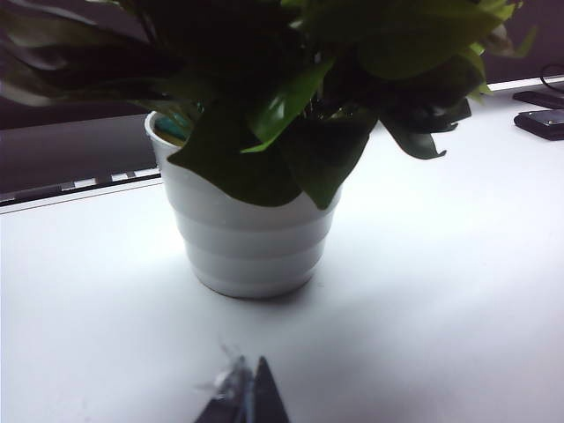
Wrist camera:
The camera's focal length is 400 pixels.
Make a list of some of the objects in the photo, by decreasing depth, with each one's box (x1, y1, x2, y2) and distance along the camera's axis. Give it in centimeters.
black electronic device: [514, 109, 564, 141], 69.3 cm
potted green plant: [0, 0, 532, 297], 16.2 cm

